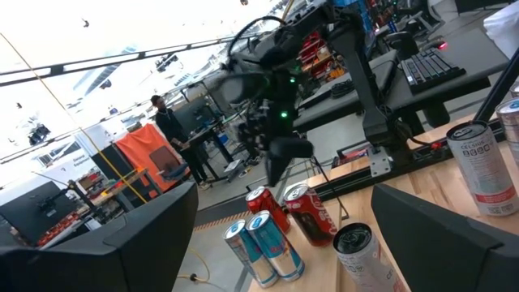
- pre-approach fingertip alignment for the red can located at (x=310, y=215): Right: 8 cm and down: 24 cm
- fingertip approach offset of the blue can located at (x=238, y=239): 31 cm
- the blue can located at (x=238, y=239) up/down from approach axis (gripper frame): Down: 27 cm
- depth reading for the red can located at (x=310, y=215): 50 cm
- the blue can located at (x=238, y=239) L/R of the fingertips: Left
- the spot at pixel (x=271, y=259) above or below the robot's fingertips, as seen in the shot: Below
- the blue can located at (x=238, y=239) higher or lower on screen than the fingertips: Lower
